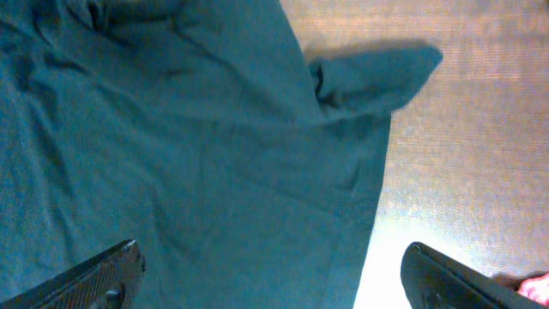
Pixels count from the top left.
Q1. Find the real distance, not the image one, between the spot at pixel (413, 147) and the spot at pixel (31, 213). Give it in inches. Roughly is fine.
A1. 17 in.

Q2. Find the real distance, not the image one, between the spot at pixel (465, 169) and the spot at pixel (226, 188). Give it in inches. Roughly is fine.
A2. 10 in.

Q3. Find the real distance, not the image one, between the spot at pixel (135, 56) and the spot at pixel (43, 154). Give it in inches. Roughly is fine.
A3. 6 in.

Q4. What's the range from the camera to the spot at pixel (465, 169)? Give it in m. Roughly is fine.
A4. 0.29 m.

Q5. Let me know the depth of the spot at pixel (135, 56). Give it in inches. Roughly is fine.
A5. 12 in.

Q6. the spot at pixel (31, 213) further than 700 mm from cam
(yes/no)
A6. No.

